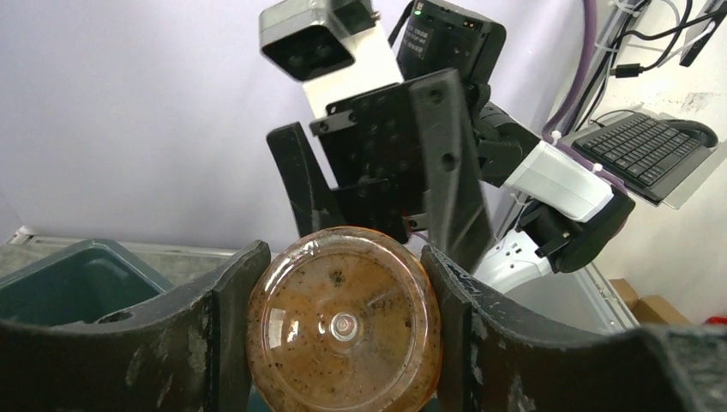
point (440, 382) depth value	109 millimeters
point (609, 142) depth value	612 millimeters
point (576, 121) depth value	626 millimeters
point (581, 21) depth value	606 millimeters
